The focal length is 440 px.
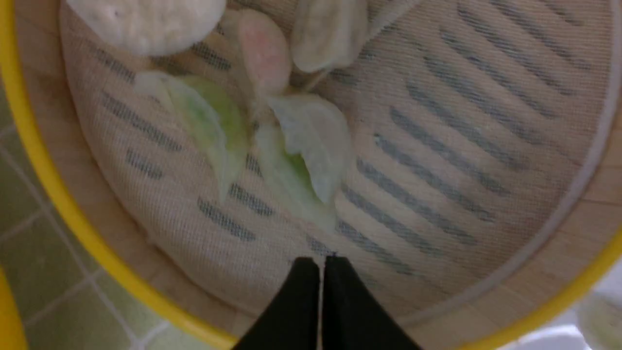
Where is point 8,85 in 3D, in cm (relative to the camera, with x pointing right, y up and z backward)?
(-10.3, 3.2, -14.9)

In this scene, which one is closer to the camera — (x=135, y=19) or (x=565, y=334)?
(x=135, y=19)

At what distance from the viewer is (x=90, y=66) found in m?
0.180

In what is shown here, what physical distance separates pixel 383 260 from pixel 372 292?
0.61 inches

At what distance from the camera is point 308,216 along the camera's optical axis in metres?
0.170

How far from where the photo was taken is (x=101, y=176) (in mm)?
181

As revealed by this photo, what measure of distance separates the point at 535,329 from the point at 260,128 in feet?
0.428

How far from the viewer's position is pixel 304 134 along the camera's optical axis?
170 millimetres

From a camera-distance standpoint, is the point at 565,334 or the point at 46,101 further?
the point at 565,334

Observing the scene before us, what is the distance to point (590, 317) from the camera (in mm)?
214

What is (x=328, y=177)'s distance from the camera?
169 mm

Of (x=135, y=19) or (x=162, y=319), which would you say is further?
(x=162, y=319)

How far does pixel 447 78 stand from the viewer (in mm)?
198

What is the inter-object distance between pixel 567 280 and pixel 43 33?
22.0 centimetres

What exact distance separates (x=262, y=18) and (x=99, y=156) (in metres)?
0.086

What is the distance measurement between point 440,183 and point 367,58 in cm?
6.5

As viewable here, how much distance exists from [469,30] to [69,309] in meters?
0.229

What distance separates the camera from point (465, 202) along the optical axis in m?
0.200

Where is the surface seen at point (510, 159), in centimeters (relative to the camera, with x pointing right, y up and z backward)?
(9.0, 1.0, -20.0)

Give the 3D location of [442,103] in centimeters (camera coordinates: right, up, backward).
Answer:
(5.9, 3.5, -19.9)

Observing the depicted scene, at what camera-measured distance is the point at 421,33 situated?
0.635ft
